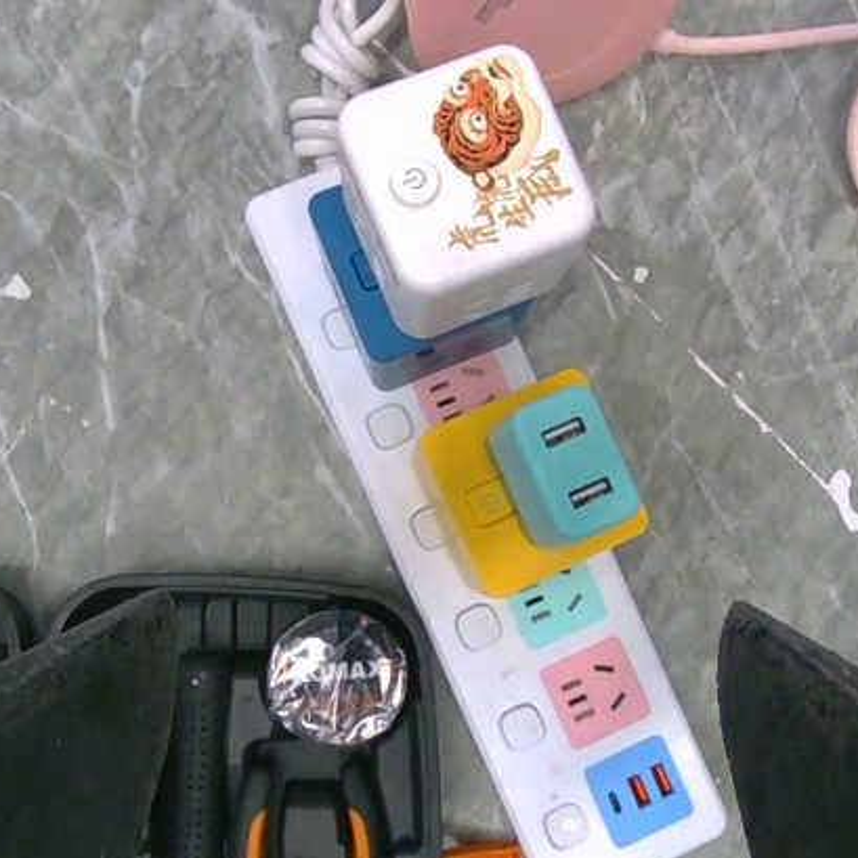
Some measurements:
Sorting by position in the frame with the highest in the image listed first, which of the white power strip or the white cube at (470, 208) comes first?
The white cube
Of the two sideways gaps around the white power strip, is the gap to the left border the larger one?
Yes
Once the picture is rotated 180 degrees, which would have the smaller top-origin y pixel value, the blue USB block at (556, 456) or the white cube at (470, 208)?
The blue USB block
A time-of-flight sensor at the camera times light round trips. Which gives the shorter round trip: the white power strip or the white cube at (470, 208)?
The white cube
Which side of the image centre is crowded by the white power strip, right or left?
Right
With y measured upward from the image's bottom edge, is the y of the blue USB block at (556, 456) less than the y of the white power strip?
No
